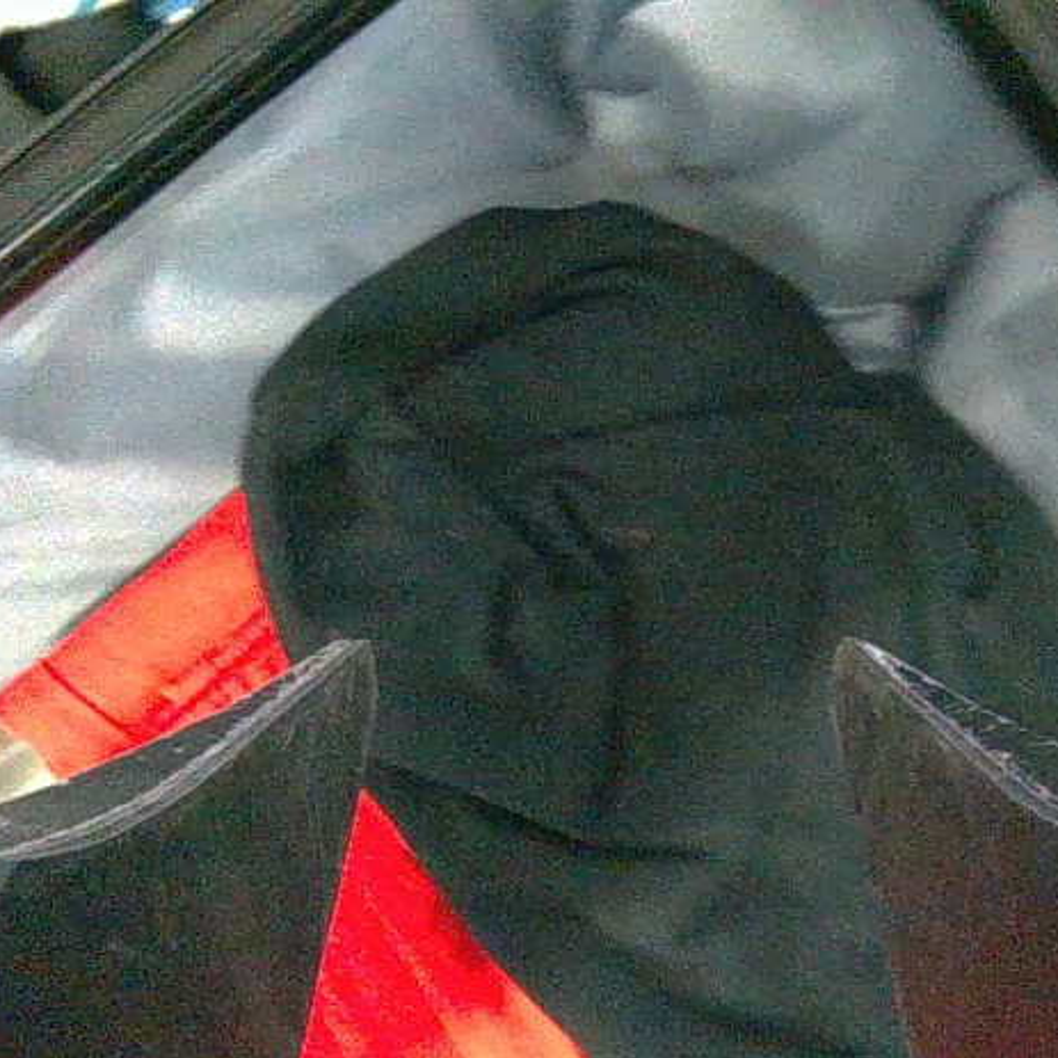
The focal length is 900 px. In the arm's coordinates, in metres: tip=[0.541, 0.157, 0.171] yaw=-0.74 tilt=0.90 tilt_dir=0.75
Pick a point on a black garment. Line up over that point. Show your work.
Black garment: at (576, 462)
Spot straight below the gripper: (572, 612)
Error right in the image: about 0.002 m
Error up in the image: about 0.037 m
Image right, in the arm's axes = (cos(yaw), sin(yaw)) = (cos(-0.74), sin(-0.74)) = (0.738, -0.674)
Image up, in the arm's axes = (-sin(yaw), cos(yaw)) = (0.674, 0.738)
Move = error right * image right + error up * image up = 0.002 * (0.738, -0.674) + 0.037 * (0.674, 0.738) = (0.026, 0.026) m
Goal = tip + move = (0.541, 0.157) + (0.026, 0.026) = (0.567, 0.183) m
Length of the move = sqrt(0.026^2 + 0.026^2) = 0.037 m
Lined up to begin with (within 0.02 m)? 0.037 >= 0.02, so no
